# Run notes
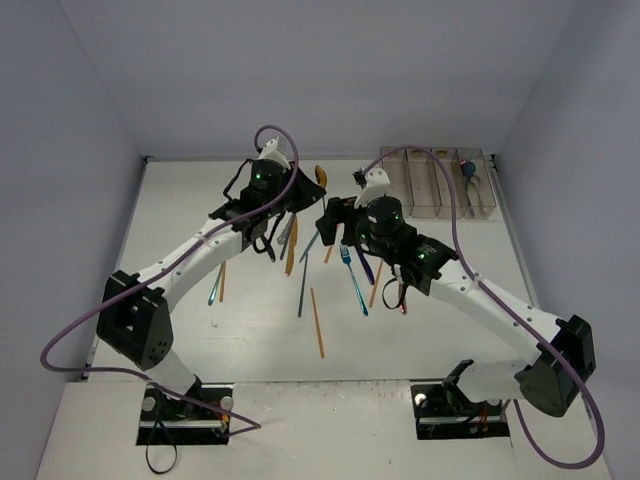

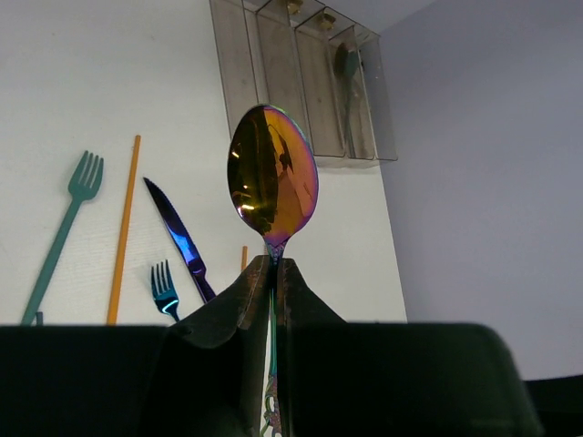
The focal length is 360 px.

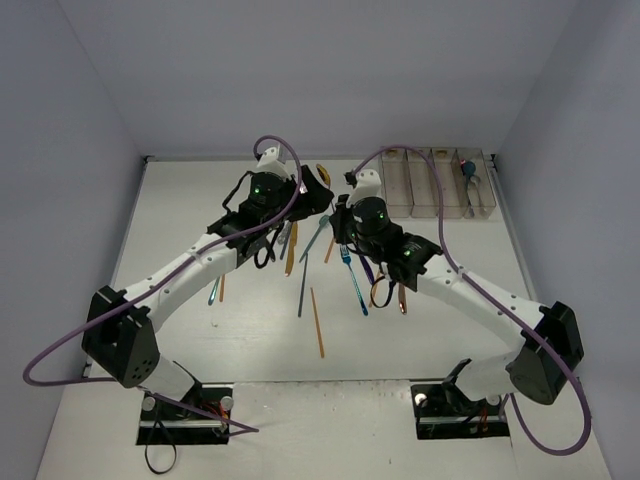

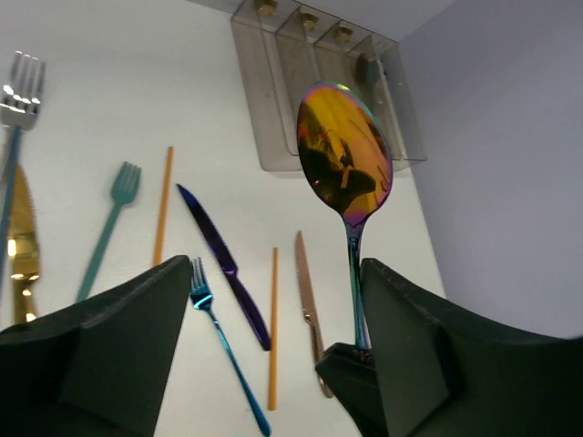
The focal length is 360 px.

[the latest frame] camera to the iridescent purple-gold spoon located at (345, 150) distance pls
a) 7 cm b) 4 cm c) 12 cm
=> c
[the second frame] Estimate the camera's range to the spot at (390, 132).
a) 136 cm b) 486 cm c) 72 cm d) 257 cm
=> c
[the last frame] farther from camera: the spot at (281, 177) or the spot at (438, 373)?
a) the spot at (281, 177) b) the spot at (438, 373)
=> a
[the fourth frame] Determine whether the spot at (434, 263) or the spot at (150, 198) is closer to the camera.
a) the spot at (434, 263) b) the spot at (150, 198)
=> b
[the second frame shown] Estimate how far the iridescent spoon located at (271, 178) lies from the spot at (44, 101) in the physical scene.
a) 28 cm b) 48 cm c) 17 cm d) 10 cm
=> a
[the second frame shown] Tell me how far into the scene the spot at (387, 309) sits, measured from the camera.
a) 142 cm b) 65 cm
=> b
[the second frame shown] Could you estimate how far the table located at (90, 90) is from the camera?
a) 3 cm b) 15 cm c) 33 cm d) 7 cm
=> c
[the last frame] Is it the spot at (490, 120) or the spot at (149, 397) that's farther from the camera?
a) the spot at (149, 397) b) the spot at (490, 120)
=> b
